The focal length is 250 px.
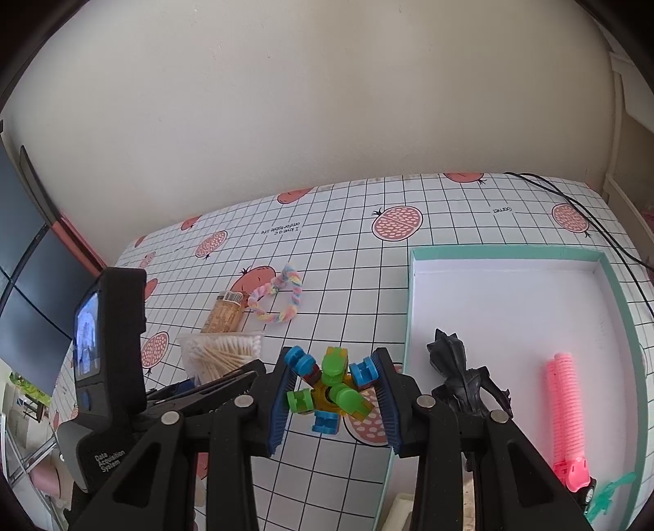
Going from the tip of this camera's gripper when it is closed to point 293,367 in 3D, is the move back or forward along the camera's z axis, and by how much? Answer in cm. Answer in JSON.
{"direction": "back", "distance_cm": 2.7}

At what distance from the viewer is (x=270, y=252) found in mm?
344

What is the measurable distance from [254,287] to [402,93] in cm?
37.6

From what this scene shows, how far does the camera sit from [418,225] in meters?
0.289

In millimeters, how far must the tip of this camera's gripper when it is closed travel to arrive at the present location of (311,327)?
117

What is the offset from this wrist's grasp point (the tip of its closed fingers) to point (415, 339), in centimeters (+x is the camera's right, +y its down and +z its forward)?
(6.9, 0.7, 7.2)

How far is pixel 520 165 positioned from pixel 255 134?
0.507 metres

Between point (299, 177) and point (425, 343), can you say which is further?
point (299, 177)

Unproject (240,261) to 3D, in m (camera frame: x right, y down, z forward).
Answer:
(-0.134, -0.040, 0.355)

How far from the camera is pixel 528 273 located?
19.5cm

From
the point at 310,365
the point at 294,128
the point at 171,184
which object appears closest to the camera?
the point at 310,365

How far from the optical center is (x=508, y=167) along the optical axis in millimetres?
335

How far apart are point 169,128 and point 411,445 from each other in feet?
2.233

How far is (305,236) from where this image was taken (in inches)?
13.44

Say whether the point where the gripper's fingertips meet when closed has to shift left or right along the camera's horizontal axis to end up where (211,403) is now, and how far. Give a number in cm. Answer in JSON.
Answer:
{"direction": "left", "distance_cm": 6.4}

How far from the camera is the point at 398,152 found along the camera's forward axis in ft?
1.271

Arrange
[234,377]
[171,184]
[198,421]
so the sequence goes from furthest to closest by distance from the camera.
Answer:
[171,184] > [234,377] > [198,421]

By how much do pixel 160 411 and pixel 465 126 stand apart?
50.3 centimetres

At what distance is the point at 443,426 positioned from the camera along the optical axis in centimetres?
6.4

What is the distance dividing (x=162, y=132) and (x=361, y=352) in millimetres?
646

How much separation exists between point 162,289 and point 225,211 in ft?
0.698

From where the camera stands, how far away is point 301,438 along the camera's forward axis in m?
0.179

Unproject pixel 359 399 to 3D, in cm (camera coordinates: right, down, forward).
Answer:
(1.1, 4.5, 9.4)

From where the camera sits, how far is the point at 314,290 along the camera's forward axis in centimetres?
27.4

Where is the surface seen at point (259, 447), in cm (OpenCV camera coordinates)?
(-2.2, 4.9, 6.4)

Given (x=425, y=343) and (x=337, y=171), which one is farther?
(x=337, y=171)

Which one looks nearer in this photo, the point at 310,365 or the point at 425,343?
the point at 310,365
